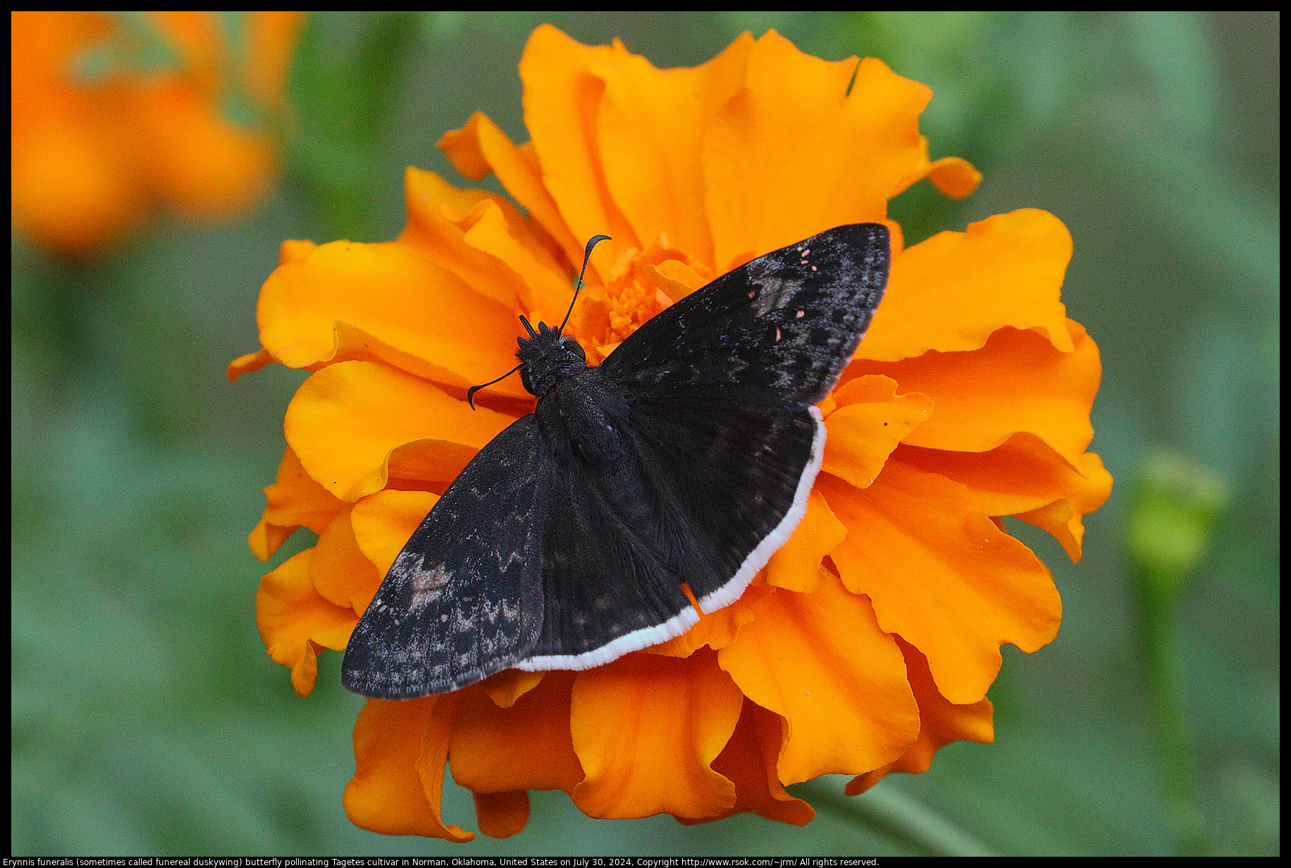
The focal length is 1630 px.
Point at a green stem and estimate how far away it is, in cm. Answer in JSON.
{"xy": [1168, 716], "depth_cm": 11.5}
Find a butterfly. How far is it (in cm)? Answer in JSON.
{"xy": [628, 480], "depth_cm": 9.5}
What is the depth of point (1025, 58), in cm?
11.8
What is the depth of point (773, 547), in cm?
8.7
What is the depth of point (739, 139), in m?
0.098
